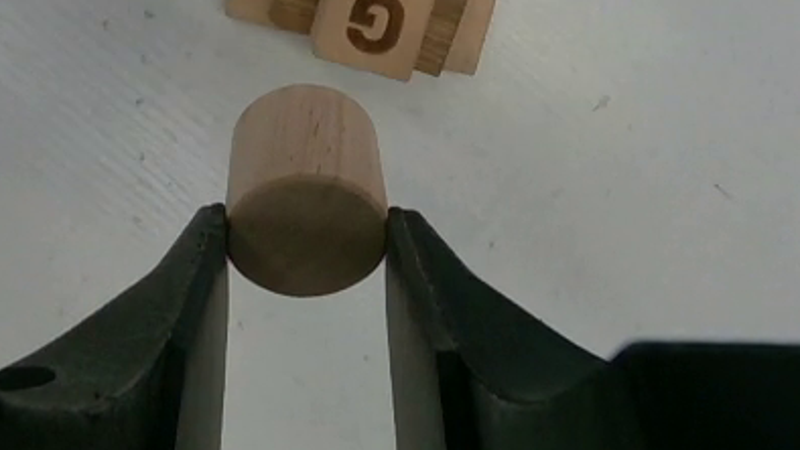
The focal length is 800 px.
(1) Starting at the camera, which would the arm touch after the shorter straight move, the wood block tower @ (362, 7) or the small wooden cylinder @ (303, 183)? Answer in JSON.
Solution: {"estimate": "the small wooden cylinder"}
(2) Cutting a taut straight cable from the camera to each object, which object, the wood block tower @ (362, 7) or the small wooden cylinder @ (303, 183), gets the shorter cable? Answer in JSON.
Solution: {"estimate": "the small wooden cylinder"}
